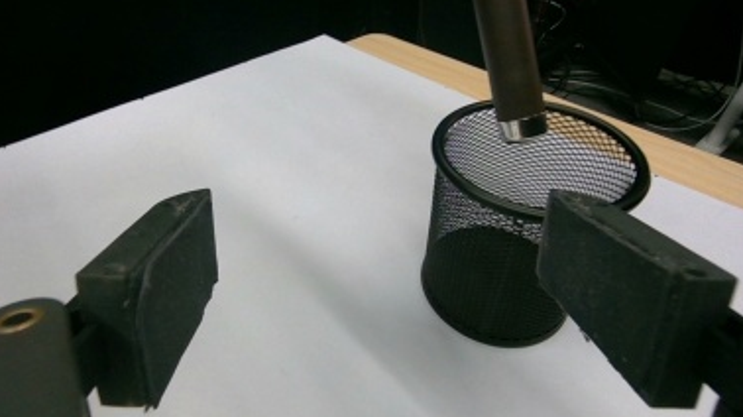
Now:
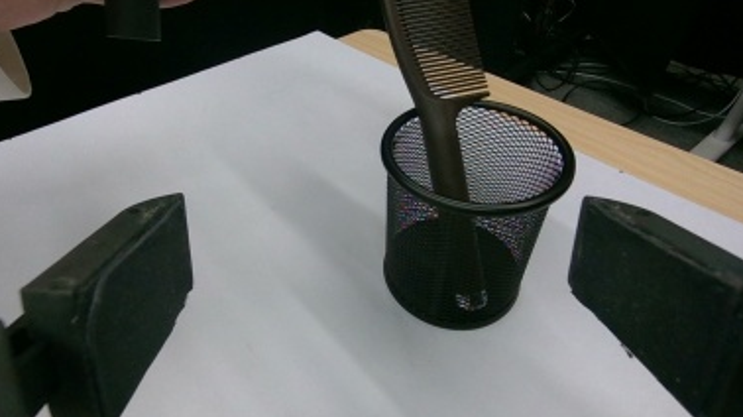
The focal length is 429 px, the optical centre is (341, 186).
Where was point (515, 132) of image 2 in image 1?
[570, 134]
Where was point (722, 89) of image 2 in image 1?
[710, 95]
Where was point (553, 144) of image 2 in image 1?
[617, 145]
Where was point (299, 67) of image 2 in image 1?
[309, 71]
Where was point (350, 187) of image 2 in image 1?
[376, 195]
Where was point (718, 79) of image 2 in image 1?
[706, 86]
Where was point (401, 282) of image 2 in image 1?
[447, 297]
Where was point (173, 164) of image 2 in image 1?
[184, 172]
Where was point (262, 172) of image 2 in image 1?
[280, 179]
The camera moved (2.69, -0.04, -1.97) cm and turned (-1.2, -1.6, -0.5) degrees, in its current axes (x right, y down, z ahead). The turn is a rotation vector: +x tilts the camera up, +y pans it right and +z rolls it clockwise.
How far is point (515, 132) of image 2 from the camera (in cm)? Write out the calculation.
Match in image 1: (570, 134)
Lens distortion: small
Corrected for the turn = (570, 134) rotated by (1.2, 1.6, 0.5) degrees = (587, 126)
Shift in x = 587 - 515 = 72 px
Pixels from centre = 587 - 341 = 246 px
Depth = (focal length * move right - pixels from centre * move ahead) / shift = (429 * 2.69 - 246 * (-1.97)) / 72 = (1154.01 - (-484.62)) / 72 = 1638.63 / 72 = 22.8 cm
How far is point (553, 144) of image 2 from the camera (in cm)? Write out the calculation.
Match in image 1: (617, 145)
Lens distortion: small
Corrected for the turn = (617, 145) rotated by (1.2, 1.6, 0.5) degrees = (635, 138)
Shift in x = 635 - 553 = 82 px
Pixels from centre = 635 - 341 = 294 px
Depth = (focal length * move right - pixels from centre * move ahead) / shift = (429 * 2.69 - 294 * (-1.97)) / 82 = (1154.01 - (-579.18)) / 82 = 1733.19 / 82 = 21.1 cm
